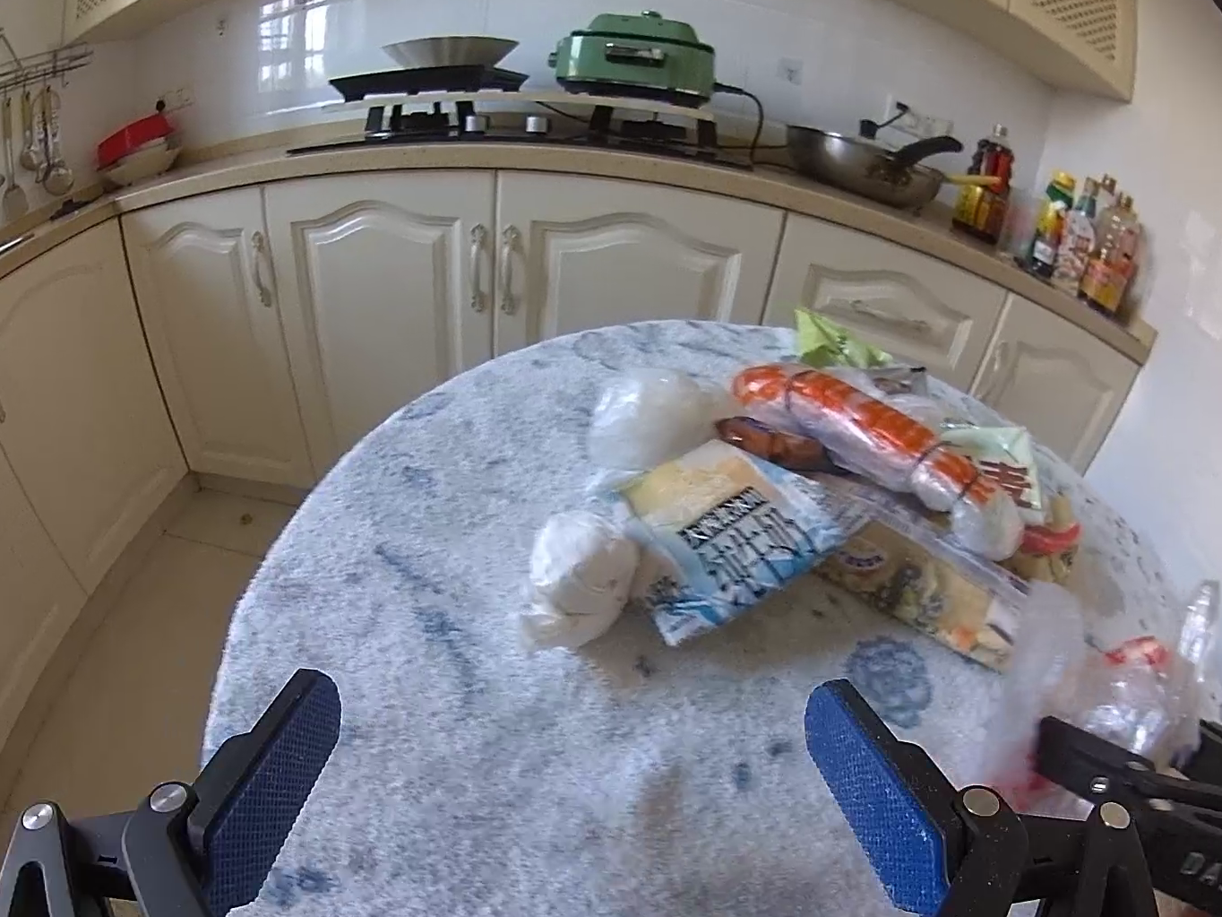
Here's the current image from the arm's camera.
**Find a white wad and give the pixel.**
<582, 580>

